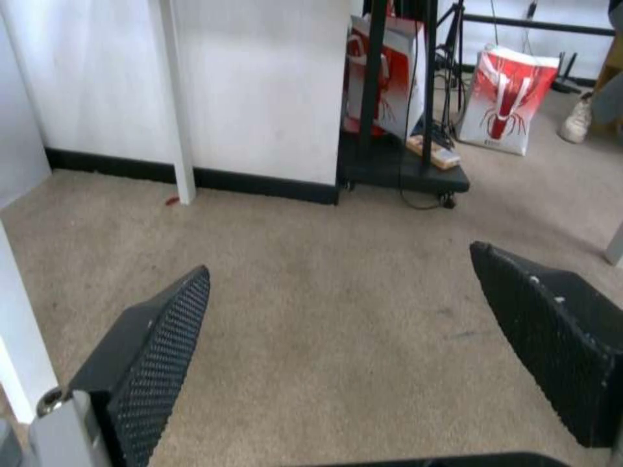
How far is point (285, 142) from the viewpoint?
89.3 centimetres

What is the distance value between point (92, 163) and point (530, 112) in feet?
5.40

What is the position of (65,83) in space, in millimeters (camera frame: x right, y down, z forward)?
(-699, -331, 868)

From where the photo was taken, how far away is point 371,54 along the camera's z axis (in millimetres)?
889

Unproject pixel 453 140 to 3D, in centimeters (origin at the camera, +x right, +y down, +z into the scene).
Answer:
(64.8, -34.5, 145.3)

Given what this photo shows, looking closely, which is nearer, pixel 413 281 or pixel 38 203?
pixel 413 281

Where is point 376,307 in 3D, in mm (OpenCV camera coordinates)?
(135, 111, 679)

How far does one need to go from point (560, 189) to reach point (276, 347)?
1.20 metres

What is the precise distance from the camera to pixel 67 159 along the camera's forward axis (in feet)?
3.15

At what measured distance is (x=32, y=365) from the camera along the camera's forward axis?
450 millimetres

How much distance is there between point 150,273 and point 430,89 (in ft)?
2.76

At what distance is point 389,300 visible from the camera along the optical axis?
698 mm

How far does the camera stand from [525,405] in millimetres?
544

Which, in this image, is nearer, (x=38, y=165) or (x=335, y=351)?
(x=335, y=351)

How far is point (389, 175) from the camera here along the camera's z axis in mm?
972

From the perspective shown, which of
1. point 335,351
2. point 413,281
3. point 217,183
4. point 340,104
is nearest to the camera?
point 335,351

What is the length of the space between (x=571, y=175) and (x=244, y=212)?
52.40 inches

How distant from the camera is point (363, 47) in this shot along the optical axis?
3.203 ft

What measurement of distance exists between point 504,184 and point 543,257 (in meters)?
0.37

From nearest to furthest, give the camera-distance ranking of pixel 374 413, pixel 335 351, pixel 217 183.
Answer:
pixel 374 413 → pixel 335 351 → pixel 217 183

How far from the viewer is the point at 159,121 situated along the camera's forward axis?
0.90 m

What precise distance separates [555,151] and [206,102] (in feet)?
5.13

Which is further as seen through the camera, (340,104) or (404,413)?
(340,104)
